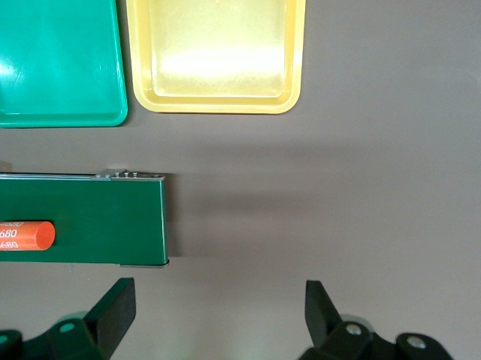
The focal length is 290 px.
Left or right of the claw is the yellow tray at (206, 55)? left
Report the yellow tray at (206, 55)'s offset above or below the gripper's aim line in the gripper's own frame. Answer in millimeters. up 226 millimeters
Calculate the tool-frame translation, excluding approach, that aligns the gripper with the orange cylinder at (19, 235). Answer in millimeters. left 330 millimeters and down 57 millimeters
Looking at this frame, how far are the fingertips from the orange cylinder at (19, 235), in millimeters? 436 millimeters
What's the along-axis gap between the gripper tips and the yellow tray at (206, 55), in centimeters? 33.5 centimeters
